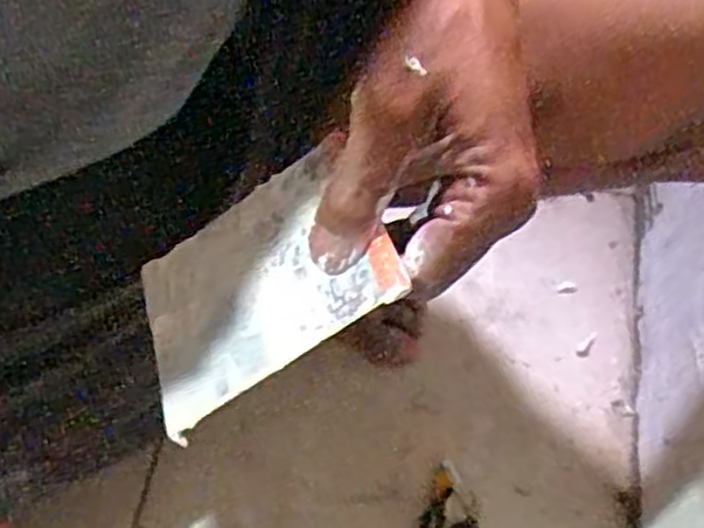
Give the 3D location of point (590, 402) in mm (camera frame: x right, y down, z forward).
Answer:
(174, 101, 563)

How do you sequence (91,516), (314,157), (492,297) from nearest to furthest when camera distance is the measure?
(314,157), (91,516), (492,297)

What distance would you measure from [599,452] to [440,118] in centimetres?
37.4

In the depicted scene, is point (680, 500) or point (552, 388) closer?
point (680, 500)

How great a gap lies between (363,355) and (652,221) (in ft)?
0.829

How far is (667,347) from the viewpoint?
53.2 centimetres

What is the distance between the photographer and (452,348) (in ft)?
1.840

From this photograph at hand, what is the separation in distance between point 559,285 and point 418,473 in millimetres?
190

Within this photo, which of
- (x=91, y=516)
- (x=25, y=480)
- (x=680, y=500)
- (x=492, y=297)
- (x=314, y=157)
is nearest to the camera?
(x=314, y=157)

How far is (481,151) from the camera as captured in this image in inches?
9.82

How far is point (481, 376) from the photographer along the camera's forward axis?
554 mm

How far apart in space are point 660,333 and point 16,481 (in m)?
0.428

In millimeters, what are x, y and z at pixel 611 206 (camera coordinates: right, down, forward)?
(213, -48, 635)

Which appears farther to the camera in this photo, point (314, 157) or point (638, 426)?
point (638, 426)

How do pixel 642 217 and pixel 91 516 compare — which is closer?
pixel 91 516

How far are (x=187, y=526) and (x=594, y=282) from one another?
1.167 ft

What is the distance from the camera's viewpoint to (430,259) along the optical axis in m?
0.253

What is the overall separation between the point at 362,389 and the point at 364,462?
51mm

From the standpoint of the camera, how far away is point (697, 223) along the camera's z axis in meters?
0.524

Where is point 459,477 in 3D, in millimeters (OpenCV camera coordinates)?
(73, 146, 526)

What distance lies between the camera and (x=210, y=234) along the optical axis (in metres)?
0.305

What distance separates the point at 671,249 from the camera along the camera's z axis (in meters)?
0.559

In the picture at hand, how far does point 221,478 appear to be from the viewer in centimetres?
53.6
